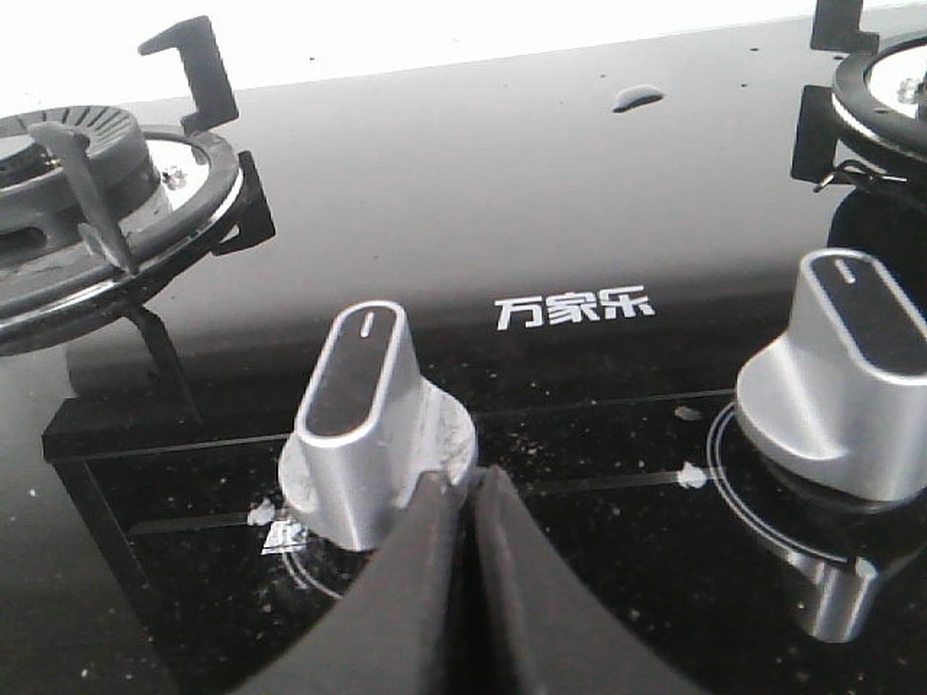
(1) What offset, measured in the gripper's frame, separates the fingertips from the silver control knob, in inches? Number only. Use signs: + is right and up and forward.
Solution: (-0.7, 0.3, 0.7)
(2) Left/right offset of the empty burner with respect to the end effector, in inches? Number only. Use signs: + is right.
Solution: -5.0
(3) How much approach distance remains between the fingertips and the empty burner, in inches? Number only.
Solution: 6.0
